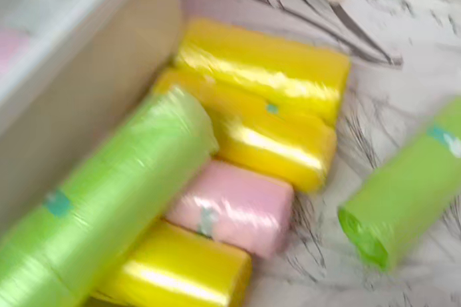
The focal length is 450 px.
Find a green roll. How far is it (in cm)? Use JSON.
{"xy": [406, 195], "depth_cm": 29.0}
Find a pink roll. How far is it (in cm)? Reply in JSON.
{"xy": [237, 204], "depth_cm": 28.3}
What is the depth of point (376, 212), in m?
0.28
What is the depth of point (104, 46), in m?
0.25
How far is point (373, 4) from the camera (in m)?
0.43
